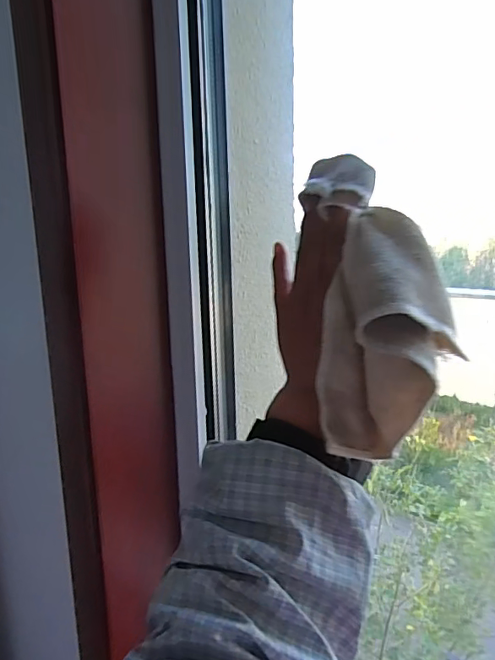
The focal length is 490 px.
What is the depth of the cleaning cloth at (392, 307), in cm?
29.8
